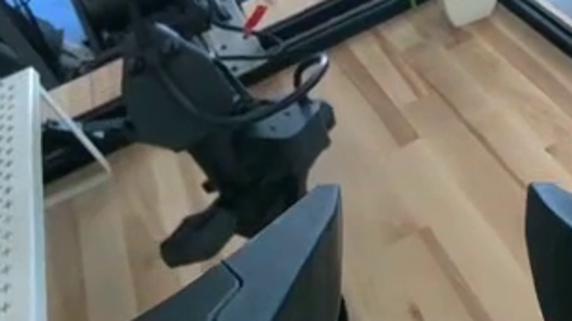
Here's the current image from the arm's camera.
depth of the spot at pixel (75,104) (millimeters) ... 817
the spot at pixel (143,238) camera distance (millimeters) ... 640
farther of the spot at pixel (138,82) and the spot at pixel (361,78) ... spot at pixel (361,78)
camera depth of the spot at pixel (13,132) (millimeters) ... 552
